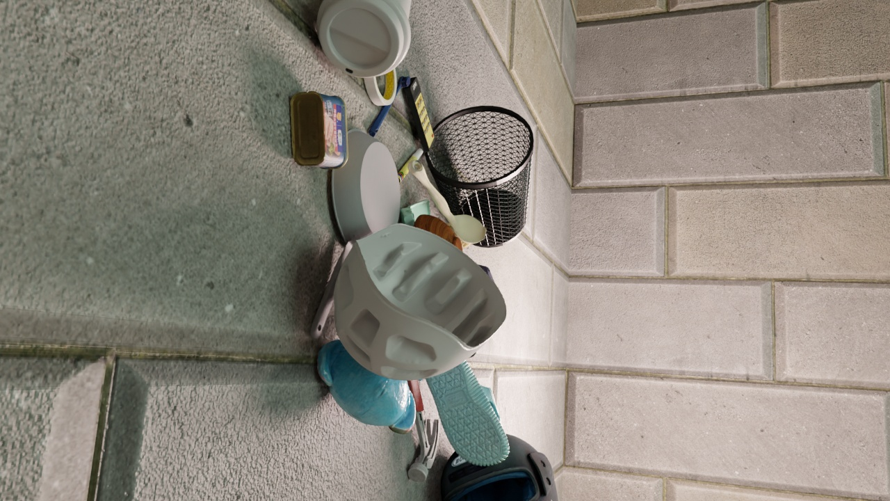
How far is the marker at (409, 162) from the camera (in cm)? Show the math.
Edge pixels: (422, 149), (398, 179)
True span across the view ≈ 7.1 cm
Apparent span = sqrt((422 - 398)^2 + (179 - 149)^2) = 38 px
Focal length ≈ 640 px
Distance = focal length * true span / apparent span = 640 * 7.1 / 38 = 119.6 cm
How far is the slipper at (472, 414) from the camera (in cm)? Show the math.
Edge pixels: (452, 368), (489, 466)
True span across the view ≈ 20.9 cm
Apparent span = sqrt((489 - 452)^2 + (466 - 368)^2) = 105 px
Distance = focal length * true span / apparent span = 640 * 20.9 / 105 = 127.4 cm
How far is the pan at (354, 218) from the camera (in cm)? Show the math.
Edge pixels: (348, 133), (324, 328)
True span across the view ≈ 29.8 cm
Apparent span = sqrt((348 - 324)^2 + (328 - 133)^2) = 196 px
Distance = focal length * true span / apparent span = 640 * 29.8 / 196 = 97.3 cm
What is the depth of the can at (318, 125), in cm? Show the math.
Edge pixels: (318, 92), (318, 167)
True span across the view ≈ 9.9 cm
Apparent span = 167 - 92 = 75 px
Distance = focal length * true span / apparent span = 640 * 9.9 / 75 = 84.5 cm
